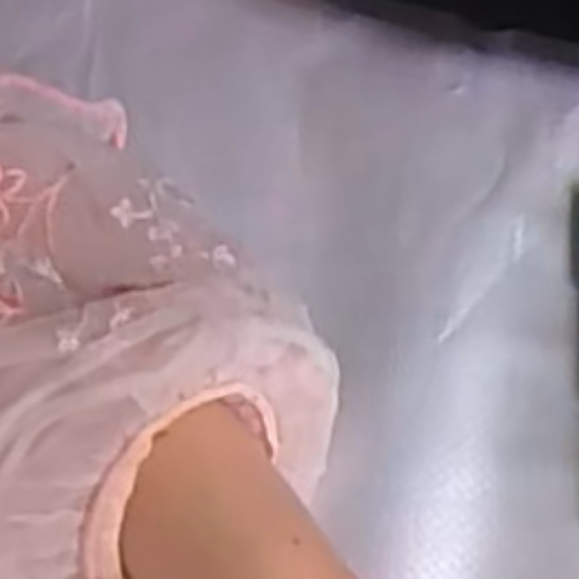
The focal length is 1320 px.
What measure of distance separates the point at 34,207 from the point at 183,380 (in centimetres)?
6.1

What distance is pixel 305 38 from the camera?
1.349 ft

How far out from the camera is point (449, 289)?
371 millimetres

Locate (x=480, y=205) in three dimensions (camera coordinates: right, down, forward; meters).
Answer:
(0.055, -0.024, 0.382)

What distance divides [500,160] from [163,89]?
10.4 centimetres

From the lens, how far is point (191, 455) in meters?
0.295

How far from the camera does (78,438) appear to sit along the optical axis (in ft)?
0.929

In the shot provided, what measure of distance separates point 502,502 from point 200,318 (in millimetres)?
107

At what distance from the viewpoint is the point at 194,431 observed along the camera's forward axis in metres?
0.300

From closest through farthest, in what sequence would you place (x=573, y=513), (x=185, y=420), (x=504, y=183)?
(x=185, y=420)
(x=573, y=513)
(x=504, y=183)

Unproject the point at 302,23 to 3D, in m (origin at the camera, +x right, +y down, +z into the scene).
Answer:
(0.005, -0.082, 0.414)

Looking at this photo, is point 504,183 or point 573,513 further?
point 504,183

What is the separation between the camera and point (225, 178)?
0.392 metres

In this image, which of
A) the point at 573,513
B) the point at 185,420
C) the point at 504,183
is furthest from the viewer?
the point at 504,183

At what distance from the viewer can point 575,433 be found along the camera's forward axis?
0.354 meters

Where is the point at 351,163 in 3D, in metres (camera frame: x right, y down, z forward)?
(0.018, -0.037, 0.390)

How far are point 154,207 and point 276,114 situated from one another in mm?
90

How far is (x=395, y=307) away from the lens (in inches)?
14.52

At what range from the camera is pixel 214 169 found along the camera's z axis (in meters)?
0.394

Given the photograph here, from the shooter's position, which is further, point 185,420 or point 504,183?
point 504,183

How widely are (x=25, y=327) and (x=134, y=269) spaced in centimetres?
3.9

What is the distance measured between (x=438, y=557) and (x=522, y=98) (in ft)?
0.471
